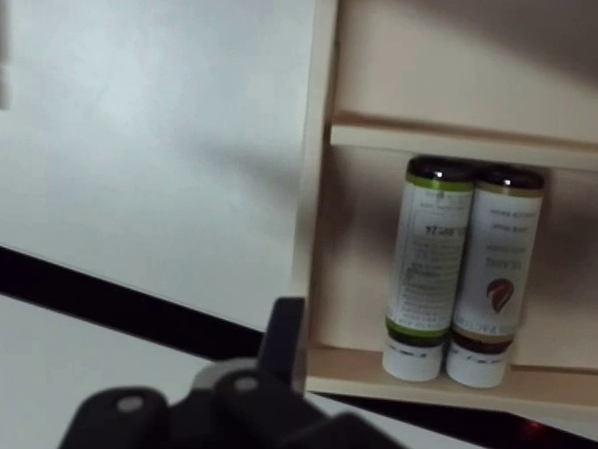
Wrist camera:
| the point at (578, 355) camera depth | 10 inches |
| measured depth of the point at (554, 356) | 10 inches |
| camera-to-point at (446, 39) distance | 9 inches |
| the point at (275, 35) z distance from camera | 9 inches |
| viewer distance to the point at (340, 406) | 10 inches |
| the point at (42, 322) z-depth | 10 inches |
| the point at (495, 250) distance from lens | 9 inches |
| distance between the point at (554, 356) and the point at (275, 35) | 6 inches |
